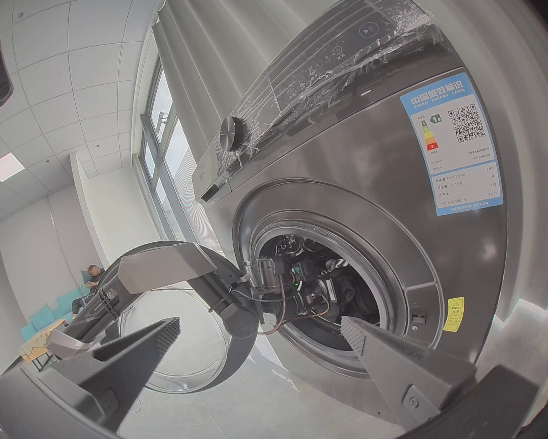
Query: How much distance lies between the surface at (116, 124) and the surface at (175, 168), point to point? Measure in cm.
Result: distance from the surface at (116, 124) to the surface at (175, 168) is roughly 145.9 centimetres
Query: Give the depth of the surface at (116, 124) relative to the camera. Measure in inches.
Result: In camera coordinates, the surface at (116, 124) has a depth of 78.4 inches.
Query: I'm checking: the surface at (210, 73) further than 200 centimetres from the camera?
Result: no
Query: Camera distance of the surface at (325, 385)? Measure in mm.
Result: Measured from the camera, the surface at (325, 385) is 390 millimetres away.
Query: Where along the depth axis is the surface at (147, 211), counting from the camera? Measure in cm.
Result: From where the picture was taken, the surface at (147, 211) is about 316.6 centimetres away.
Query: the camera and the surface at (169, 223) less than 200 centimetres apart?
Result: no
